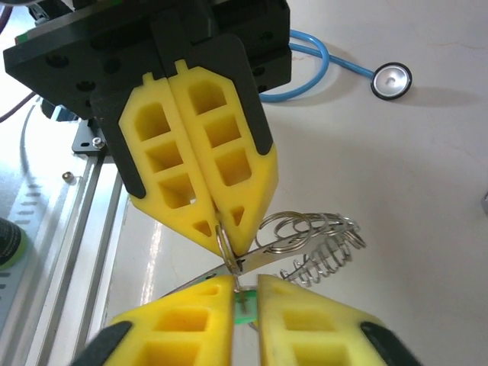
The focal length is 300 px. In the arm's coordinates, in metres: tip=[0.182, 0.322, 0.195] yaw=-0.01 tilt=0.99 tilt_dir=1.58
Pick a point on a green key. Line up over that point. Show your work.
Green key: at (242, 306)
Spot straight below the gripper: (246, 291)
Error right in the image ≈ -0.002 m
Error up in the image ≈ -0.004 m
Image right, in the arm's axes = (cos(yaw), sin(yaw)) = (cos(-0.01), sin(-0.01)) = (1.000, -0.010)
Image up, in the arm's axes = (-sin(yaw), cos(yaw)) = (0.010, 1.000)
Move = error right · image right + error up · image up = -0.002 · (1.000, -0.010) + (-0.004) · (0.010, 1.000) = (-0.002, -0.004) m
New position = tip + move = (0.182, 0.322) + (-0.002, -0.004) = (0.180, 0.318) m
Distance to move = √((-0.002)² + (-0.004)²) = 0.004 m
Lined up before the move (within 0.02 m)? 0.004 < 0.02, so yes
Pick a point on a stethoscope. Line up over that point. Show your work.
Stethoscope: at (391, 78)
Spot straight below the gripper: (246, 291)
Error right in the image ≈ 0.172 m
Error up in the image ≈ 0.276 m
Image right, in the arm's axes = (cos(yaw), sin(yaw)) = (cos(-0.01), sin(-0.01)) = (1.000, -0.010)
Image up, in the arm's axes = (-sin(yaw), cos(yaw)) = (0.010, 1.000)
Move = error right · image right + error up · image up = 0.172 · (1.000, -0.010) + 0.276 · (0.010, 1.000) = (0.175, 0.274) m
New position = tip + move = (0.182, 0.322) + (0.175, 0.274) = (0.357, 0.596) m
Distance to move = √(0.175² + 0.274²) = 0.325 m
Lined up before the move (within 0.02 m)? 0.325 ≥ 0.02, so no
